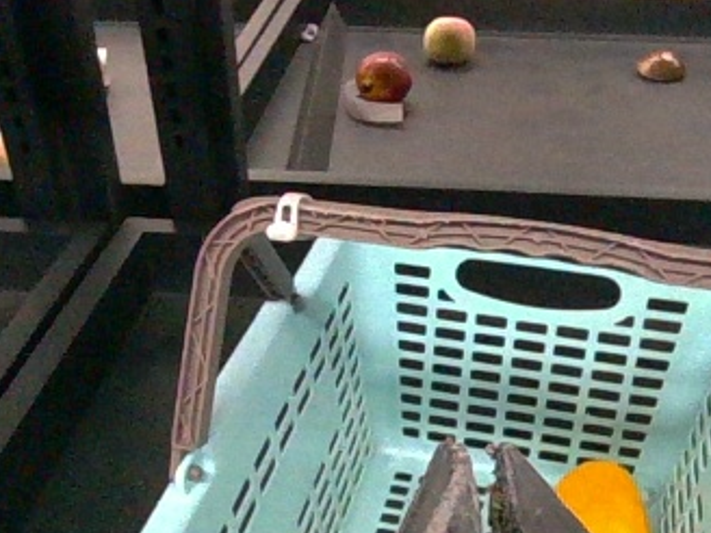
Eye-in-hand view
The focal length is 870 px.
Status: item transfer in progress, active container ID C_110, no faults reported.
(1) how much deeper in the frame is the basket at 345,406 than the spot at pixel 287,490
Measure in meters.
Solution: Estimated 0.094 m.
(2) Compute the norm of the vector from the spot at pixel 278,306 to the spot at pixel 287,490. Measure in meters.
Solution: I get 0.102 m.
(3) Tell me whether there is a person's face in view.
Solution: No, there isn't.
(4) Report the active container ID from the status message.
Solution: C_110
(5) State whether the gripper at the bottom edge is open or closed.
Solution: Nearly closed, with a small gap.
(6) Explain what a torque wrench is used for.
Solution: A torque wrench is used to tighten bolts or nuts to a specific torque.
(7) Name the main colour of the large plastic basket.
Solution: The basket is light turquoise.
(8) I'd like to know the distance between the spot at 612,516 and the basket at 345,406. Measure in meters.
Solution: Straight line: 0.182 m.
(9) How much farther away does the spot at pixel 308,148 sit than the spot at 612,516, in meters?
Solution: I'd say 0.575 m.
